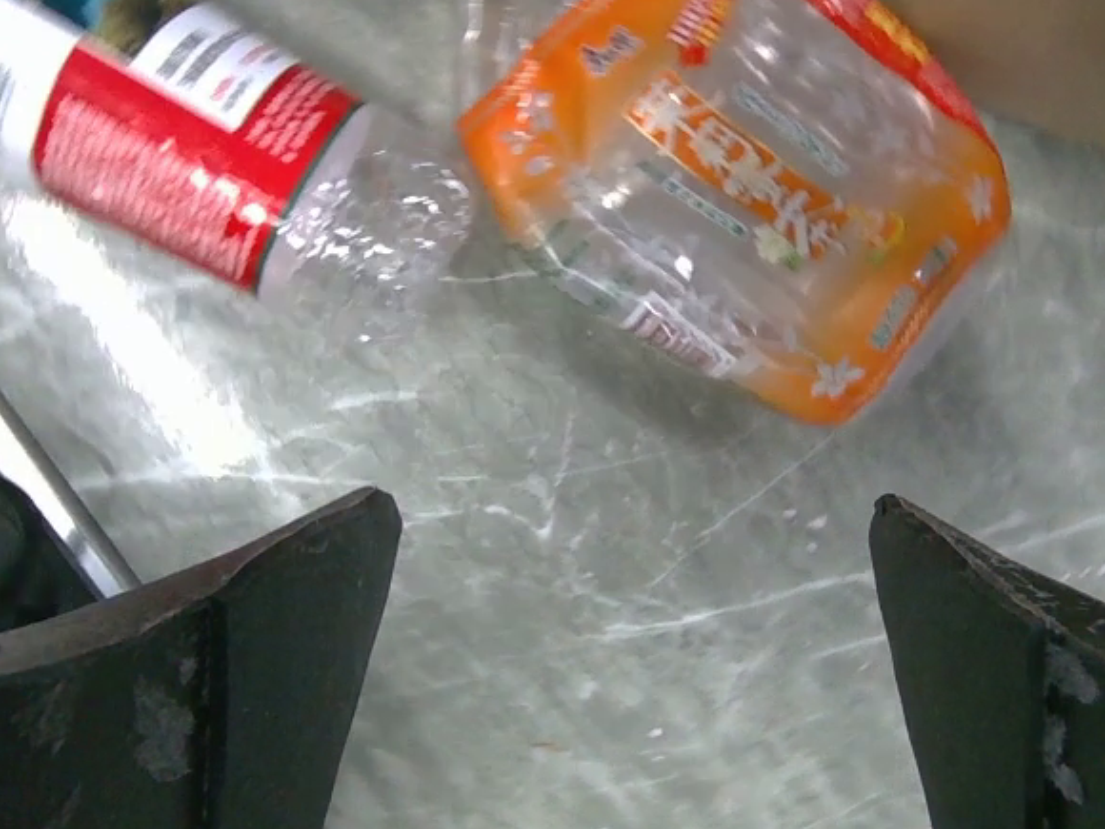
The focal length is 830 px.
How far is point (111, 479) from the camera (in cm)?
25.0
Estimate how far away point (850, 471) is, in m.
0.318
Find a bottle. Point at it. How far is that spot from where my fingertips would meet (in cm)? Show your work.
Where the fingertips would meet: at (631, 508), depth ≈ 14.9 cm
Bottle: at (52, 67), depth ≈ 17.6 cm
Forward = object depth - fingertip depth = 17.6 - 14.9 = 2.7 cm
Right of the fingertips ≈ -12.6 cm
Down from the fingertips ≈ -9.2 cm
Straight-line distance = √(forward² + right² + down²) = √(2.7² + (-12.6)² + (-9.2)²) = 15.8 cm
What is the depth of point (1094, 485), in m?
0.352
